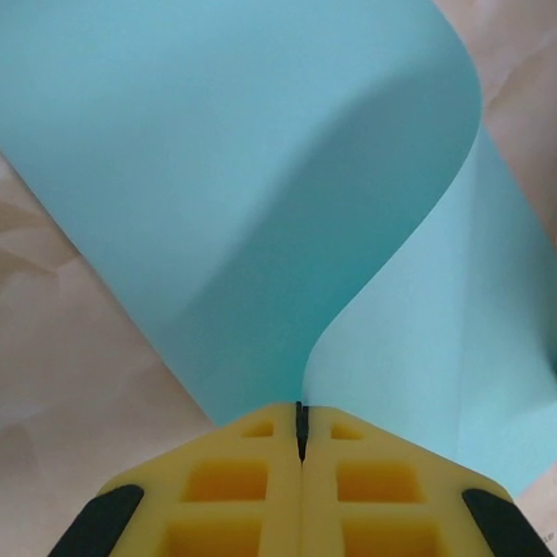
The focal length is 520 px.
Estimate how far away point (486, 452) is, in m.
0.14
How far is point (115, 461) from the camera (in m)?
0.12
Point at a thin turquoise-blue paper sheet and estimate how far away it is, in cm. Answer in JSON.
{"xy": [236, 110], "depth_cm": 11.7}
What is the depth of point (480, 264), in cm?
13.4
